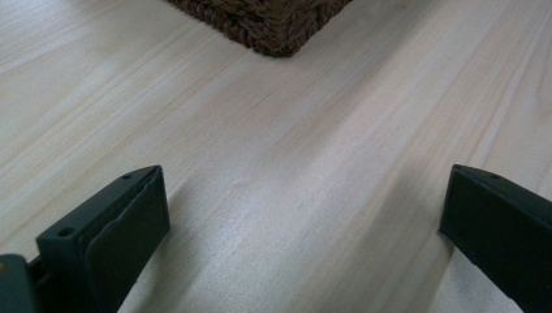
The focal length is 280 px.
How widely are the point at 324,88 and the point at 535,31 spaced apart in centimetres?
11.3

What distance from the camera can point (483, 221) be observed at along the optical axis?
2.76 inches

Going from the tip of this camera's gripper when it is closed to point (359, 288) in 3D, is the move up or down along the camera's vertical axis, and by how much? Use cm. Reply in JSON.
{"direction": "down", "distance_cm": 3.5}

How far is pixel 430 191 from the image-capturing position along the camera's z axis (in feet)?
0.337

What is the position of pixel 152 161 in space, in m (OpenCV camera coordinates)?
(-0.048, 0.002, 0.112)

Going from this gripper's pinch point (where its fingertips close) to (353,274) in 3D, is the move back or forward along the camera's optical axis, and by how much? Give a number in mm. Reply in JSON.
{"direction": "back", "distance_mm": 22}

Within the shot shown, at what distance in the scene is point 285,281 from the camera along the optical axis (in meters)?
0.090

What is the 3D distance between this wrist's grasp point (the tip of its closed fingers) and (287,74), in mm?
47

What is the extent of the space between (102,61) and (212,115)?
67 millimetres

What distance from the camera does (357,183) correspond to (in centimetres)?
10.4

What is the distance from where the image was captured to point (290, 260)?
0.305ft

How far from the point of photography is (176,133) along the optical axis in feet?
0.383

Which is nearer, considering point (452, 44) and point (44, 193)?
point (44, 193)

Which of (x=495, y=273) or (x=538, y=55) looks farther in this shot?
(x=538, y=55)

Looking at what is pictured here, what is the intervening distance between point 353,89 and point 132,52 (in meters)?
0.109

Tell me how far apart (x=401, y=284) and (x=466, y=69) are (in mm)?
102

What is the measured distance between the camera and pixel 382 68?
0.130 meters

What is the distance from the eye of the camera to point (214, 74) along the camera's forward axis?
5.15 inches

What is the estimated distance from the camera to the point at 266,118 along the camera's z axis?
11.9 centimetres

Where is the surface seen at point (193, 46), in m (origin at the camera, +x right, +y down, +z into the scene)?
(-0.041, -0.055, 0.140)

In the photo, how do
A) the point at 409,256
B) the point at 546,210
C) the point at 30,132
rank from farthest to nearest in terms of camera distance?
the point at 30,132, the point at 409,256, the point at 546,210

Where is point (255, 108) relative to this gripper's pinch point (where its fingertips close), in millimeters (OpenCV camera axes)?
(-19, -27, 9)

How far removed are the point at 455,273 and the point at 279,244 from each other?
5.8 cm

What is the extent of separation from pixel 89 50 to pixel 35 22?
4.1cm

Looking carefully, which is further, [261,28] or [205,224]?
[261,28]

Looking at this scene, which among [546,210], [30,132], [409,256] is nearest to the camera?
[546,210]

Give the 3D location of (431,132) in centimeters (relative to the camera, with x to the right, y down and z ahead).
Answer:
(6.4, -1.0, 11.4)
